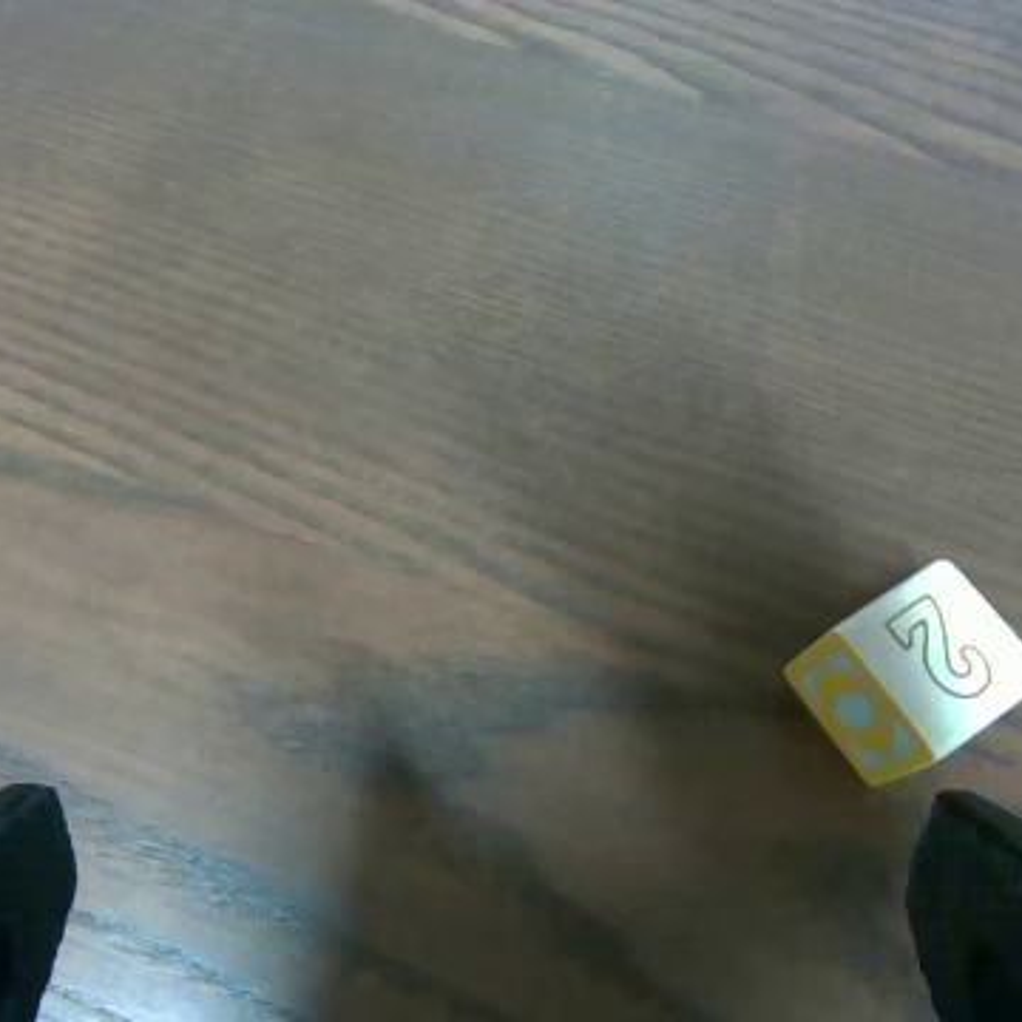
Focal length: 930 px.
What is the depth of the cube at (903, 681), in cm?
17.8
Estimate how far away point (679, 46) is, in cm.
29.5
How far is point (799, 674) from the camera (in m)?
0.193
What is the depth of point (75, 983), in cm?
17.0
